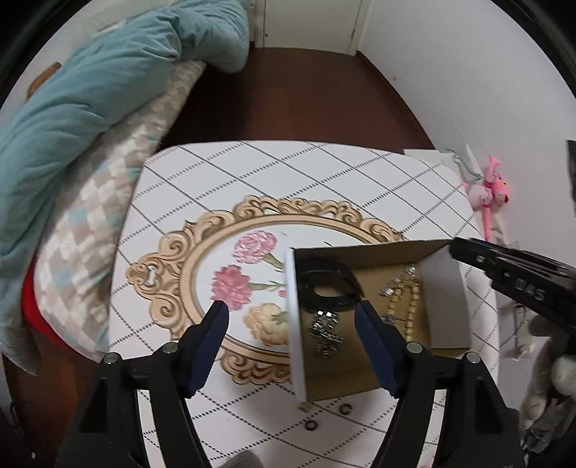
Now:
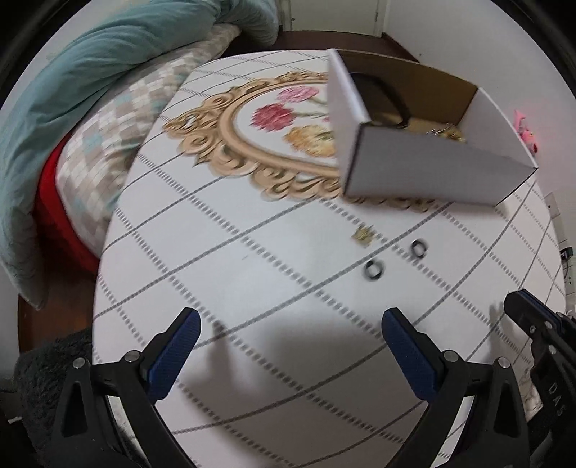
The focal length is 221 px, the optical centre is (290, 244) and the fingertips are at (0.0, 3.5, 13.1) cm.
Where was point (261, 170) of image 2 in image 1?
[227, 357]
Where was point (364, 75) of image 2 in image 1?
[316, 272]
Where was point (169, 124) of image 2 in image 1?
[132, 272]
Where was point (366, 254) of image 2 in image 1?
[305, 417]
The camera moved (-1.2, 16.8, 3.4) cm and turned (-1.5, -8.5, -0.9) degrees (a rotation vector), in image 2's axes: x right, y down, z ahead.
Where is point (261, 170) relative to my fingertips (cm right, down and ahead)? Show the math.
Match in image 1: (227, 357)
Lens distortion: too large to triangulate
Estimated depth: about 17.2 cm
Right of the camera: about -2.3 cm
Down from the camera: about -6.1 cm
Offset = (right, down, depth) - fingertips = (-2.3, -6.1, 17.2) - (0.0, 3.5, 13.1) = (-2.3, -9.6, 4.1) cm
Between the fingers? no
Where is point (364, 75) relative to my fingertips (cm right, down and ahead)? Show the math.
Match in image 1: (316, 272)
Lens distortion: too large to triangulate
Estimated depth: about 14.6 cm
Right of the camera: about 6.7 cm
Down from the camera: about -15.1 cm
Offset = (right, down, depth) - fingertips = (6.7, -15.1, 14.6) - (0.0, 3.5, 13.1) = (6.7, -18.6, 1.5) cm
Between the fingers? no
